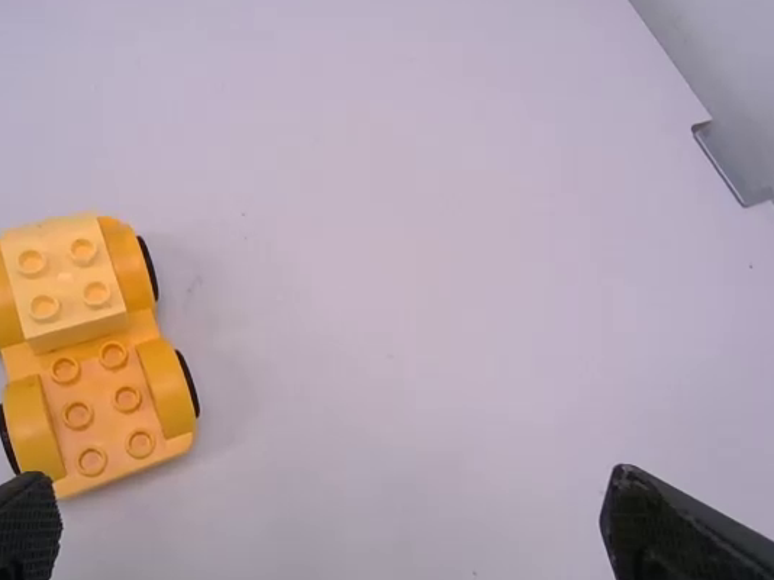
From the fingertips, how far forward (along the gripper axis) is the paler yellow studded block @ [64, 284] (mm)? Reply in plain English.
For the fingertips to be even with the paler yellow studded block @ [64, 284], the arm must advance 94 millimetres.
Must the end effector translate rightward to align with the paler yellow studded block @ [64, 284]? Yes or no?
No
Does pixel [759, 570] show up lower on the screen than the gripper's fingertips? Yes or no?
Yes.
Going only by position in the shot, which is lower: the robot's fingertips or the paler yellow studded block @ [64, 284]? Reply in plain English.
In the shot, the robot's fingertips appear lower than the paler yellow studded block @ [64, 284].
